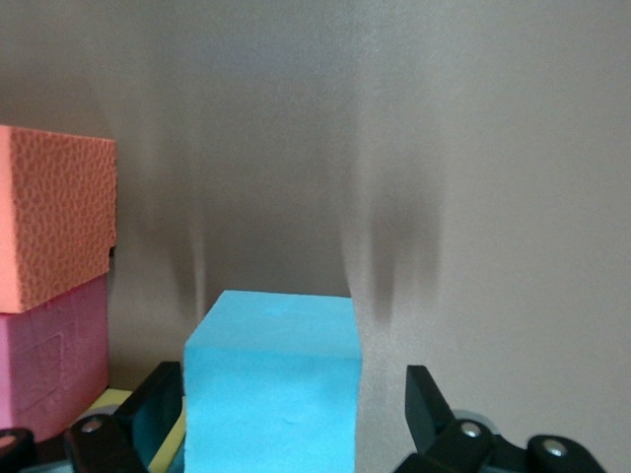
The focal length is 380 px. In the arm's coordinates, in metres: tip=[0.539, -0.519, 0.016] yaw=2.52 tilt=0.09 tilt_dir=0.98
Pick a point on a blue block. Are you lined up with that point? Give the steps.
Blue block: pixel (273, 378)
Spot straight below the gripper: (294, 385)
Error right in the image ≈ -0.005 m
Error up in the image ≈ 0.024 m
Image right, in the arm's axes = (cos(yaw), sin(yaw)) = (cos(2.52), sin(2.52)) = (-0.813, 0.582)
Image up, in the arm's axes = (-sin(yaw), cos(yaw)) = (-0.582, -0.813)
Move = error right · image right + error up · image up = -0.005 · (-0.813, 0.582) + 0.024 · (-0.582, -0.813) = (-0.010, -0.022) m
Target = tip + move = (0.539, -0.519) + (-0.010, -0.022) = (0.529, -0.541) m
Length of the move = √((-0.010)² + (-0.022)²) = 0.024 m
Lined up (within 0.02 m)? 0.024 ≥ 0.02, so no
